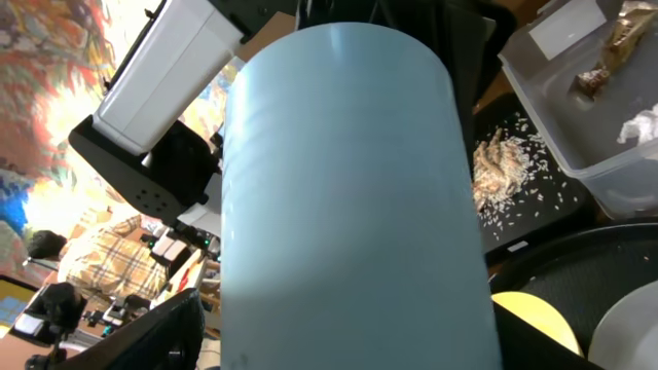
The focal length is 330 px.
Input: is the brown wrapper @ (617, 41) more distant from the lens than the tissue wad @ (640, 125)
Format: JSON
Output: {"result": true}
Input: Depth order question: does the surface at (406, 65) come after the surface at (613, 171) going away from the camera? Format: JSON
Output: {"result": false}
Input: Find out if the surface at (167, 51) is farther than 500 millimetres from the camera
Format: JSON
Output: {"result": false}
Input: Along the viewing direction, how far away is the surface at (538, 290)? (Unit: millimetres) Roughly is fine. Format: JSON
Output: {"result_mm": 382}
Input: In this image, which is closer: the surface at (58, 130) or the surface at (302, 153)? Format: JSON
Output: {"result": "surface at (302, 153)"}
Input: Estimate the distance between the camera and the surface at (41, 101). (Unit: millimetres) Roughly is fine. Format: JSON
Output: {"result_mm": 2594}
